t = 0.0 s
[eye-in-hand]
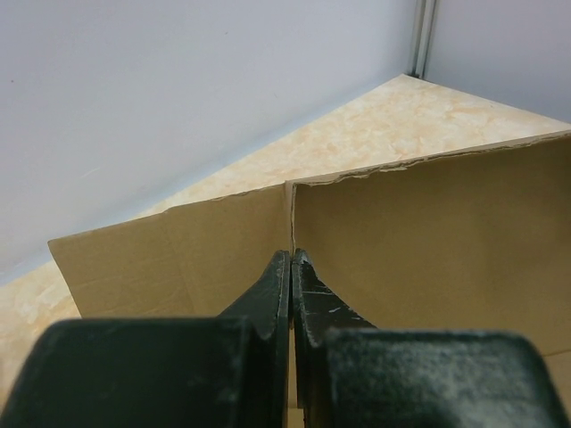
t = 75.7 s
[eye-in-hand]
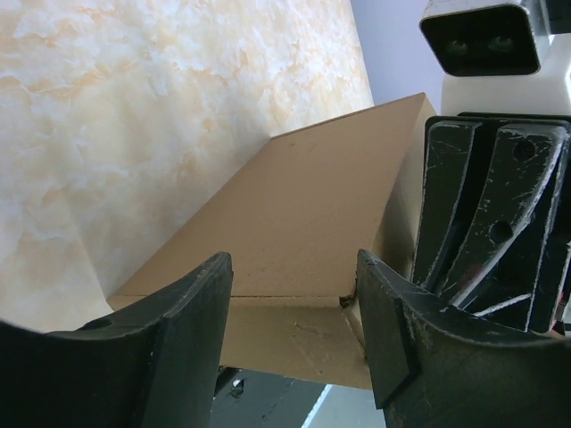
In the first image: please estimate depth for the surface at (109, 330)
3.4 centimetres.
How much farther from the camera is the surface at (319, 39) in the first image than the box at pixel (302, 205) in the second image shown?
30.2 centimetres.
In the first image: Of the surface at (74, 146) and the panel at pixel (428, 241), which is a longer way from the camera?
The surface at (74, 146).
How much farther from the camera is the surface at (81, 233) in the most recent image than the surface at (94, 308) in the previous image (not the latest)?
4.3 centimetres.
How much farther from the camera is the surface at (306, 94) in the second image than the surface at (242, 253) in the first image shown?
31.7 centimetres.
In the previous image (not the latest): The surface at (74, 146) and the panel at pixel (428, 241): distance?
37.4 centimetres.
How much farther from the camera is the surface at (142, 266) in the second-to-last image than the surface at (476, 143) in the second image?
3.6 centimetres.
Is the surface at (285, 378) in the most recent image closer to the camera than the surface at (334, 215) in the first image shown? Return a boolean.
False
